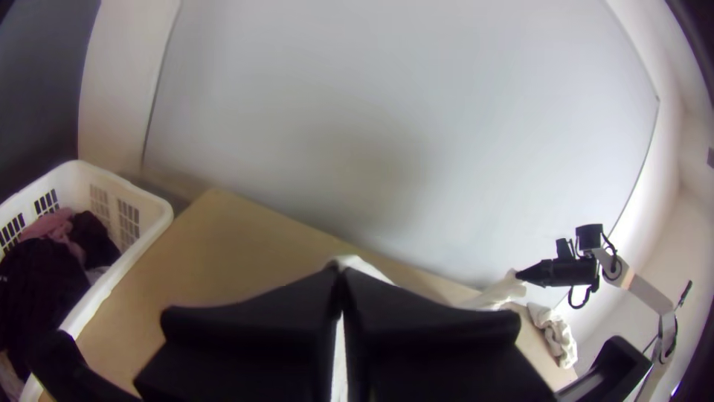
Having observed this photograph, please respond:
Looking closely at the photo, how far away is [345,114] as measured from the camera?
1.993 ft

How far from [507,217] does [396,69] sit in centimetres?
55.6

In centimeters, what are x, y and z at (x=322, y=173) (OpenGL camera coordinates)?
(-4.4, 8.7, -67.7)

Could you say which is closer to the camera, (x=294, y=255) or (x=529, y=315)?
(x=294, y=255)

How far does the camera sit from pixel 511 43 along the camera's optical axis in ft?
1.531

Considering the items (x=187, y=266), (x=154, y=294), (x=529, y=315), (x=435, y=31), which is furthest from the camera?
(x=529, y=315)

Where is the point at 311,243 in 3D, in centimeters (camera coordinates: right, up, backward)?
(-6.0, -8.1, -55.2)

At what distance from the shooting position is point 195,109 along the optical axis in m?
0.623

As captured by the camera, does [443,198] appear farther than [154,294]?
Yes

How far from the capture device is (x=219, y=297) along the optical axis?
0.337 meters

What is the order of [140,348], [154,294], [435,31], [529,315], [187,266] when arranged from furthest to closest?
[529,315] → [435,31] → [187,266] → [154,294] → [140,348]

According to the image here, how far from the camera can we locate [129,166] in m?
0.719

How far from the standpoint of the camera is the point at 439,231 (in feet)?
2.383

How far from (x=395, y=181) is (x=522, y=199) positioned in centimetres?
42.7

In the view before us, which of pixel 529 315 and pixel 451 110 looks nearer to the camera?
pixel 451 110

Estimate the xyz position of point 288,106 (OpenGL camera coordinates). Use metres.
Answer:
(-0.129, 0.253, -0.609)

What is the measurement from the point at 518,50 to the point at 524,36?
0.056 metres

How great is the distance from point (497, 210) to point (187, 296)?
803 mm

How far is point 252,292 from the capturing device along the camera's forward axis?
0.373 metres

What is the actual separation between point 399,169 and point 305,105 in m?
0.293

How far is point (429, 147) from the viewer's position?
2.042 ft

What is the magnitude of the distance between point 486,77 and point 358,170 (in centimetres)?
43.3

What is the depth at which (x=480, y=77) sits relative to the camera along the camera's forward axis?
52.6cm
